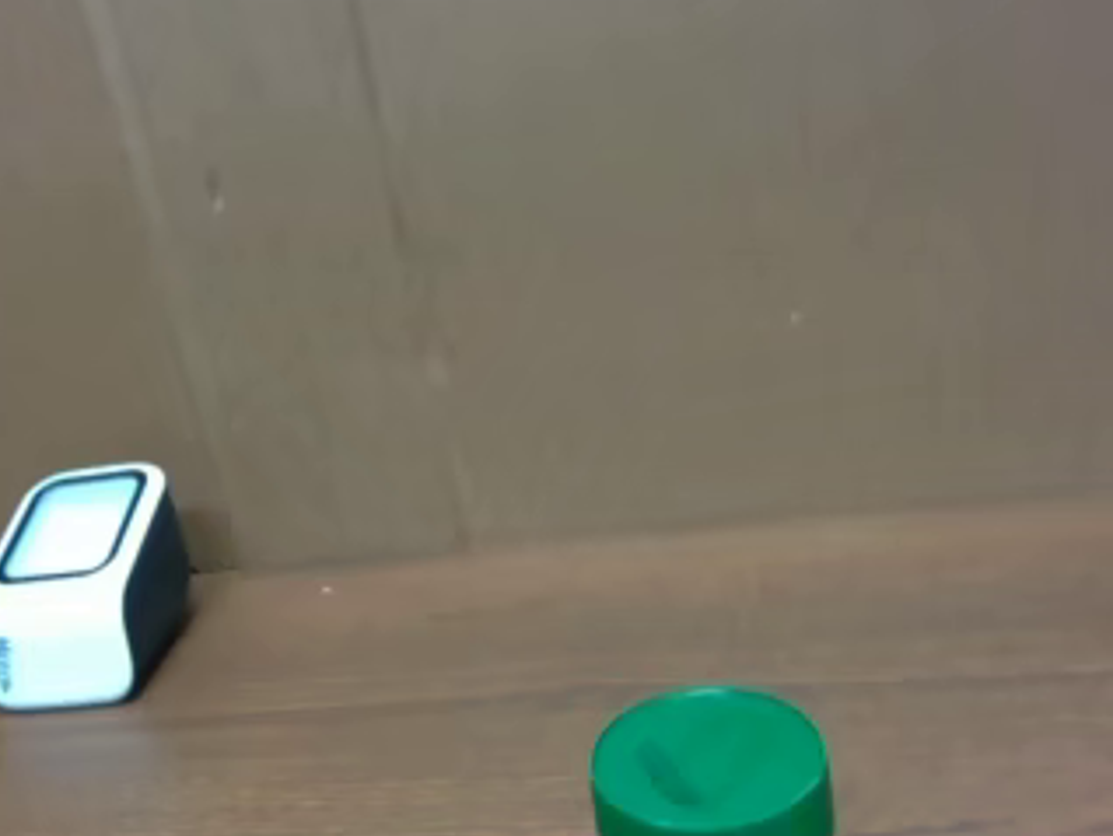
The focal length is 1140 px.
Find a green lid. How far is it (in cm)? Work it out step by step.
Pixel: (715, 806)
Endpoints: (593, 792), (831, 792)
Size in the image = 831 - 593 = 238 px
True size ≈ 6.2 cm
Depth = focal length × true size / size in the image = 1140 × 6.2 / 238 = 29.7 cm
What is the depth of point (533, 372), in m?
0.621
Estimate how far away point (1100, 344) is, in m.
0.552
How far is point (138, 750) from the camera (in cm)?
53.6
